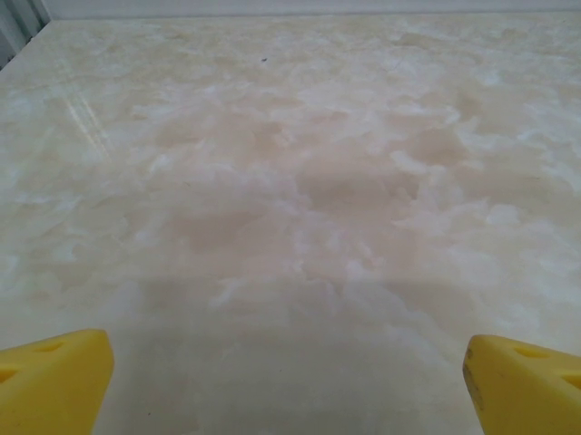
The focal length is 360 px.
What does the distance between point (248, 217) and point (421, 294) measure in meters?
0.10

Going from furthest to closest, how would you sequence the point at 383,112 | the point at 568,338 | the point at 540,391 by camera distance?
the point at 383,112 > the point at 568,338 > the point at 540,391

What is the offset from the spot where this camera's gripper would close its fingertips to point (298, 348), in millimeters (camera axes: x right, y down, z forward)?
(5, 21, 61)

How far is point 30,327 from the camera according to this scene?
0.538 ft

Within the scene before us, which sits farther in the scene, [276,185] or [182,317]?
[276,185]

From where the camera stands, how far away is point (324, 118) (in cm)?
25.4

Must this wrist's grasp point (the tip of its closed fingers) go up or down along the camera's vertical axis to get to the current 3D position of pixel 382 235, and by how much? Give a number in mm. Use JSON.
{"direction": "up", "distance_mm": 26}

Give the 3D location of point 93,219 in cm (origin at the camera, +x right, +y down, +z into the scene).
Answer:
(-11.0, 0.0, 20.3)

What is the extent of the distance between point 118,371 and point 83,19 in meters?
0.39

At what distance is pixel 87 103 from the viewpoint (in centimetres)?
27.7

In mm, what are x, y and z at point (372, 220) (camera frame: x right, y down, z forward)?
(48, 0, 196)

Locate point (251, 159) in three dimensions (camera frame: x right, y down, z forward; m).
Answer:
(-0.022, -0.040, 0.230)

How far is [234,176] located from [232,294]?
8.0 centimetres

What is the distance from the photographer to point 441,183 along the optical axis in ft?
0.69

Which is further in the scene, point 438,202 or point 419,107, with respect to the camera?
point 419,107

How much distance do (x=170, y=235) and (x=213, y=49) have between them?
0.21 meters

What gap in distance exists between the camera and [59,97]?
11.19 inches

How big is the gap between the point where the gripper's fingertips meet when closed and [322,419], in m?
0.06

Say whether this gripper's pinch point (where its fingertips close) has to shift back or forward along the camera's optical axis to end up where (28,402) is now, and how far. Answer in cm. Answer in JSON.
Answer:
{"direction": "back", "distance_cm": 2.7}

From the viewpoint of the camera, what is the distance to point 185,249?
18.8 cm

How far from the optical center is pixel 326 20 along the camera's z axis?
1.153 ft

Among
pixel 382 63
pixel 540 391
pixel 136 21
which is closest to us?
pixel 540 391

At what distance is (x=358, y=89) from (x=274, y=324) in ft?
0.65

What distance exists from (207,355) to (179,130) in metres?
0.16

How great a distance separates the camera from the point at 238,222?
199 millimetres

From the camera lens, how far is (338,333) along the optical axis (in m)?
0.16

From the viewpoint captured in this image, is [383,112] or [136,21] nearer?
[383,112]
